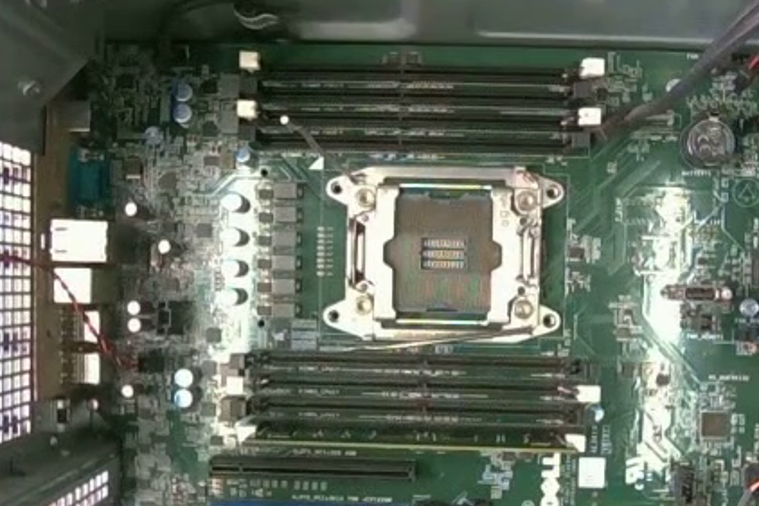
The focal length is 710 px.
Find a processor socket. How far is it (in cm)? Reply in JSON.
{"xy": [445, 242], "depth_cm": 31.0}
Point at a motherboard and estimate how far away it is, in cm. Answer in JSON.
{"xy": [409, 289], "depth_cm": 31.1}
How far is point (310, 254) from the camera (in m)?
0.32
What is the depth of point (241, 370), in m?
0.31
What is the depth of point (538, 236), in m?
0.31
